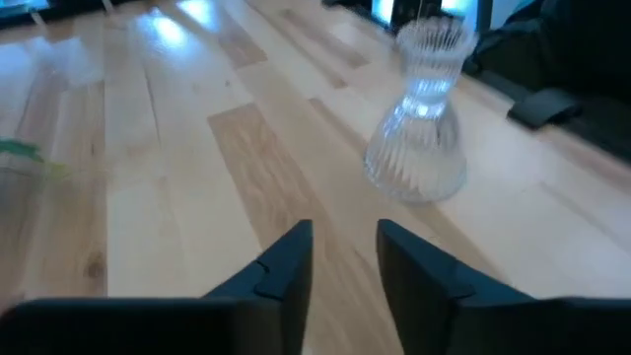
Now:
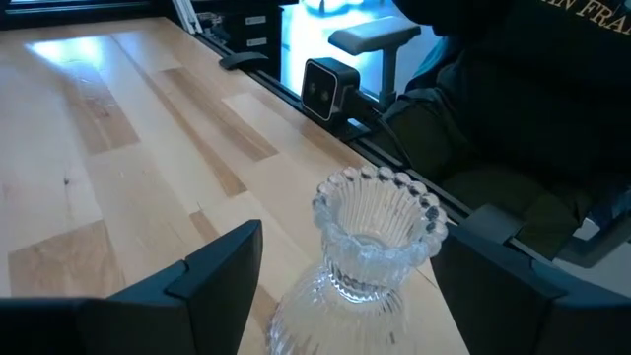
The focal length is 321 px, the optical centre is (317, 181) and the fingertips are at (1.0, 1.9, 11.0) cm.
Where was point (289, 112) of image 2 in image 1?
[380, 34]
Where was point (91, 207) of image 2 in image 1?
[244, 95]
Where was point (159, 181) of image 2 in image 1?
[286, 82]
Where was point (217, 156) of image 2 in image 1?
[325, 66]
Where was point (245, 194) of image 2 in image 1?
[346, 88]
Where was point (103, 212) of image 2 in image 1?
[253, 98]
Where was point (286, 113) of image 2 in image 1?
[377, 35]
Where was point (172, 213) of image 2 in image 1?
[297, 99]
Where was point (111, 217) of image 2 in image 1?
[260, 102]
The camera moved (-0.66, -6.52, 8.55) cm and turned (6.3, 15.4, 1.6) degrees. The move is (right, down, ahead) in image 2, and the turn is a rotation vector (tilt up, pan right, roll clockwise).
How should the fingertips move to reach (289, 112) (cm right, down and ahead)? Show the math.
In image 1: (380, 34)
Lens distortion: small
Corrected for the turn = (380, 34) rotated by (-6.3, -15.4, -1.6) degrees = (289, 76)
Disparity in y = 76 − 112 = -36 px
Pixels from centre = 76 − 181 = -105 px
Depth = (focal length × move down − pixels from centre × move ahead) / disparity = (321 × (-6.52) − (-105) × 8.55) / (-36) = (-2092.92 − (-897.75)) / (-36) = -1195.17 / (-36) = 33.2 cm
Right of the camera = (x − centre x) × depth / focal length = (289 − 317) × 33.2 / 321 = -2.9 cm
Down from the camera = (y − centre y) × depth / focal length = (112 − 181) × 33.2 / 321 = -7.1 cm
Offset = (right, down, depth) − fingertips = (-2.9, -7.1, 33.2) − (1.0, 1.9, 11.0) = (-3.9, -9.0, 22.2) cm
Between the fingers? no
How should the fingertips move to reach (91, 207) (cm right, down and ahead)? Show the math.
In image 1: (244, 95)
Lens distortion: small
Corrected for the turn = (244, 95) rotated by (-6.3, -15.4, -1.6) degrees = (146, 129)
Disparity in y = 129 − 207 = -78 px
Pixels from centre = 129 − 181 = -52 px
Depth = (focal length × move down − pixels from centre × move ahead) / disparity = (321 × (-6.52) − (-52) × 8.55) / (-78) = (-2092.92 − (-444.6)) / (-78) = -1648.32 / (-78) = 21.1 cm
Right of the camera ≈ -15.1 cm
Down from the camera ≈ 1.7 cm
Offset = (right, down, depth) − fingertips = (-15.1, 1.7, 21.1) − (1.0, 1.9, 11.0) = (-16.1, -0.2, 10.1) cm
Between the fingers? no
